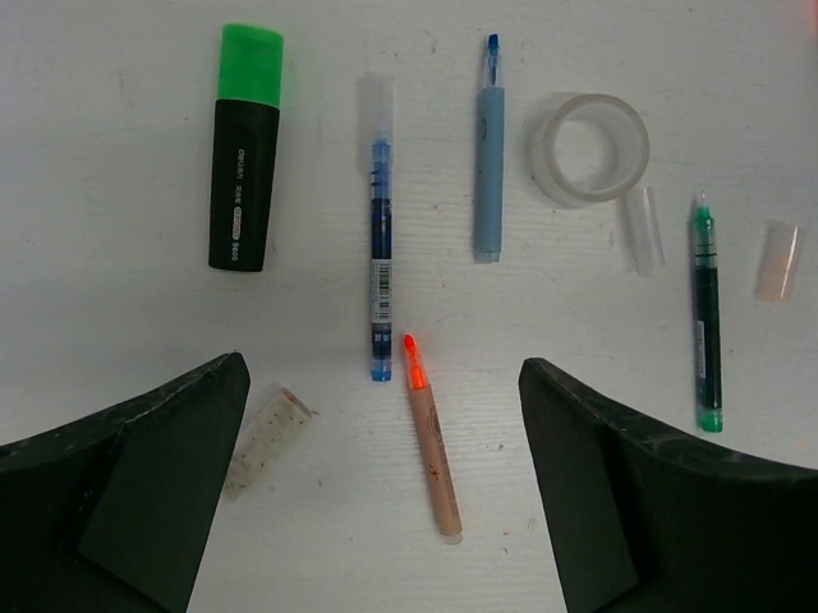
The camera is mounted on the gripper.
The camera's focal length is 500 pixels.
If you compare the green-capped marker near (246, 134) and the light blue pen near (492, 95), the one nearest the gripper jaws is the green-capped marker.
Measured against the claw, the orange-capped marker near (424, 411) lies right.
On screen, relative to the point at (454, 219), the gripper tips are lower.
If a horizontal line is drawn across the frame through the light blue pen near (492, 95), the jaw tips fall below it.
